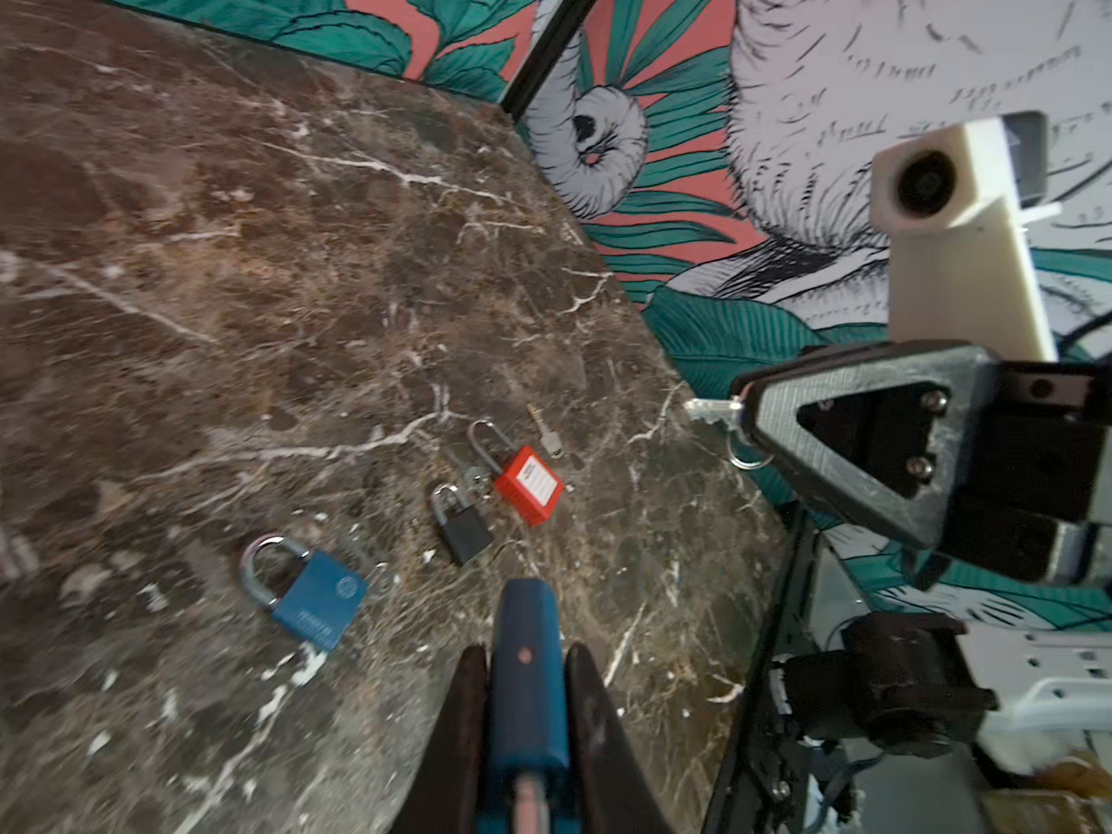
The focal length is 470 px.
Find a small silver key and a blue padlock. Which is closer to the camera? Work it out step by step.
Small silver key: pixel (550, 438), depth ≈ 42.3 cm
Blue padlock: pixel (318, 606), depth ≈ 23.6 cm
Comparison: 23.6 < 42.3
Answer: blue padlock
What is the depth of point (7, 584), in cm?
18.5
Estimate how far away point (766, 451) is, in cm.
15.2
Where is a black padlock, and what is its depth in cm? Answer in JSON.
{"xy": [466, 534], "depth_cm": 31.2}
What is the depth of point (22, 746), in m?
0.17
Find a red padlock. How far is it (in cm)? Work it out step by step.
Pixel: (527, 481)
Edges: (495, 484), (532, 450)
Span in the image = √((532 - 495)² + (484 - 450)²) = 50 px
Real span ≈ 3.9 cm
Depth = focal length · real span / span in the image = 470 · 3.9 / 50 = 36.7 cm
